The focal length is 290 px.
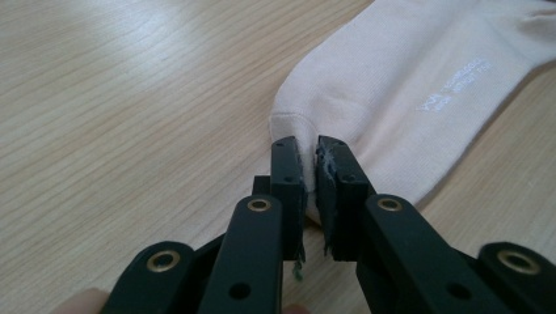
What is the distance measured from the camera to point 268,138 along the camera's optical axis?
0.124 m

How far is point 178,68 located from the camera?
5.66 inches

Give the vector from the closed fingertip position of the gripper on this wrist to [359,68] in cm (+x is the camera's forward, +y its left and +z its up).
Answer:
(0.4, -2.4, 4.4)

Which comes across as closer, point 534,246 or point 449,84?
point 534,246

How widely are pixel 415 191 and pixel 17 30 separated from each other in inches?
8.48

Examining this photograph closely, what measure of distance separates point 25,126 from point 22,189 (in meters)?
0.032

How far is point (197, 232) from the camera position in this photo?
0.342 feet

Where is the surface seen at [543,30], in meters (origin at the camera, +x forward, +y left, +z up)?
(0.149, -0.140, 0.067)

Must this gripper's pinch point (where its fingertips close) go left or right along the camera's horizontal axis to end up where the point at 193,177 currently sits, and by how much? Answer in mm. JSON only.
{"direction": "left", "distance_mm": 44}

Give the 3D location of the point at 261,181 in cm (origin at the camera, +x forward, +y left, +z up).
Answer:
(8.7, 0.5, -0.7)

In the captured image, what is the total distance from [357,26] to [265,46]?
48 mm

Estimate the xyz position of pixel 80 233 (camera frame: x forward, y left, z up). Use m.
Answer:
(0.104, 0.073, -0.028)

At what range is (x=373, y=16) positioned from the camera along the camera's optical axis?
0.146m

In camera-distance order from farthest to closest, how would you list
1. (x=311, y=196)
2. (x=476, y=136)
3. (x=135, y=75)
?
(x=135, y=75), (x=476, y=136), (x=311, y=196)

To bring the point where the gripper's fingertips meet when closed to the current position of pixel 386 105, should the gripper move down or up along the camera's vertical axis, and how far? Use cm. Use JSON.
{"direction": "up", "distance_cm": 2.8}

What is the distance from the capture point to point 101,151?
0.396 ft

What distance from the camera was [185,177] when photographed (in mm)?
115

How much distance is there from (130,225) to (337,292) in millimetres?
78

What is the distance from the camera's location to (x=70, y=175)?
4.53 inches

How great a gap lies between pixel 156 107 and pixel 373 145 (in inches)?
3.82

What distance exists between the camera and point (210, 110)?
0.131 m

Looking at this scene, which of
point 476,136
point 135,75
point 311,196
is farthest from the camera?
point 135,75

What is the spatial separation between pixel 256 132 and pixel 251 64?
0.042 metres

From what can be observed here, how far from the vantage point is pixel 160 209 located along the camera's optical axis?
0.355ft

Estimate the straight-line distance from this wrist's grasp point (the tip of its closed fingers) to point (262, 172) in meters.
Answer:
0.016

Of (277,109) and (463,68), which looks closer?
(277,109)

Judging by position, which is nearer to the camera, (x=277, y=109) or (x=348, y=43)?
(x=277, y=109)
